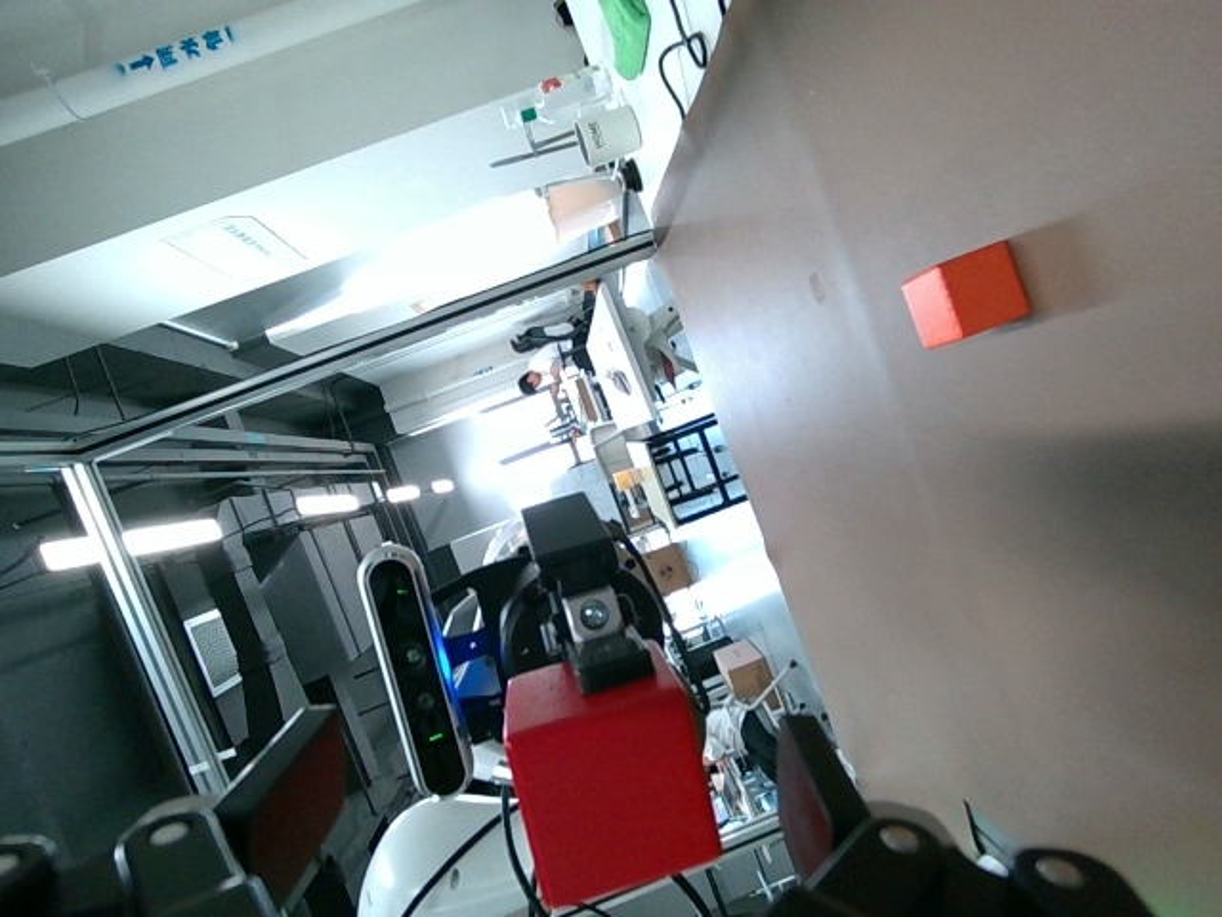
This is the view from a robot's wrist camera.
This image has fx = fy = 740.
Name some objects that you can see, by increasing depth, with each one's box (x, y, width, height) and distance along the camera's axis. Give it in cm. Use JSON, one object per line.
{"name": "red cube", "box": [506, 644, 216, 263], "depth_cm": 27.7}
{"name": "red cube", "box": [903, 241, 128, 107], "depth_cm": 45.6}
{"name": "white desk", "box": [569, 0, 153, 214], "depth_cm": 113.1}
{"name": "white mug", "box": [575, 105, 67, 61], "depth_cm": 130.3}
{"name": "clear plastic bottle", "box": [500, 65, 113, 63], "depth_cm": 133.9}

